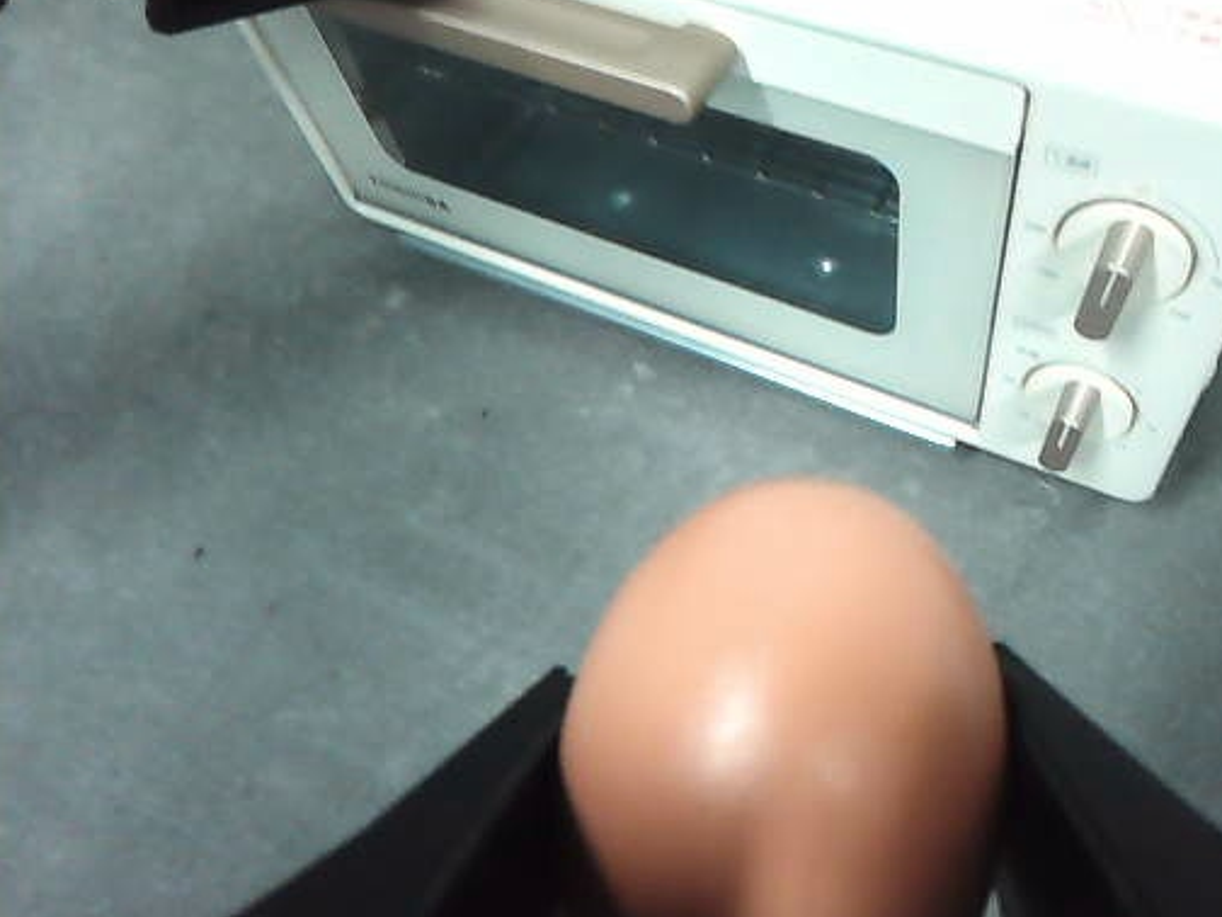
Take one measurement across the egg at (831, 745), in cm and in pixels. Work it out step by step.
Actual size: about 3.9 cm
Edges: (561, 745), (1004, 745)
Size in the image = 1004 - 561 = 443 px
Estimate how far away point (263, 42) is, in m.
0.406
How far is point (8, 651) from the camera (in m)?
0.420
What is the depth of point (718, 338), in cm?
43.4
